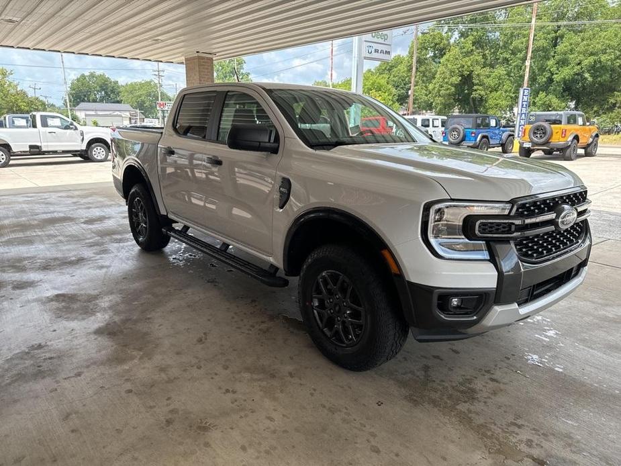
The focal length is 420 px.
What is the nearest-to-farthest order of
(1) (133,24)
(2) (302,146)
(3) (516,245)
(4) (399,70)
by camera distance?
(3) (516,245) → (2) (302,146) → (1) (133,24) → (4) (399,70)

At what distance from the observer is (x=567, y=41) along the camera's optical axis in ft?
102

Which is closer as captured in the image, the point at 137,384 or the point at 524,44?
the point at 137,384

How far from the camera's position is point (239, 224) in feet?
11.2

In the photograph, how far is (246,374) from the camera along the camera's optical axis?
105 inches

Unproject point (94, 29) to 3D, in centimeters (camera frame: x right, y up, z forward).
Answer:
(-524, 492, 1023)

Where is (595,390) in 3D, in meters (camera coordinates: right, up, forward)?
(1.74, -0.96, 2.57)

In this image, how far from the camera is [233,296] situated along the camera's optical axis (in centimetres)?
388

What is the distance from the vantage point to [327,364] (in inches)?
111

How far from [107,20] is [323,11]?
4.87 meters

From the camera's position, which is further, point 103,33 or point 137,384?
point 103,33

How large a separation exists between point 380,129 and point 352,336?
1791 mm

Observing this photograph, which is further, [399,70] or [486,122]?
[399,70]

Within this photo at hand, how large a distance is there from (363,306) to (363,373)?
53 cm

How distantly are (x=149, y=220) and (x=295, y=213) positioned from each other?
8.81ft

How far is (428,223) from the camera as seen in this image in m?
2.13

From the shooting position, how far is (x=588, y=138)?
18.0m

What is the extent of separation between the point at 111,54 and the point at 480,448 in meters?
15.4

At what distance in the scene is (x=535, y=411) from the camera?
2377mm

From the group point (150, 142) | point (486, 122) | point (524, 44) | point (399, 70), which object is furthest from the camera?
point (399, 70)

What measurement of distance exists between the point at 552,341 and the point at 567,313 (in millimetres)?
656

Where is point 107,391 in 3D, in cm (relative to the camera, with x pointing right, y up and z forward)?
(-120, -93, 249)

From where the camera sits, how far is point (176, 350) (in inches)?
116
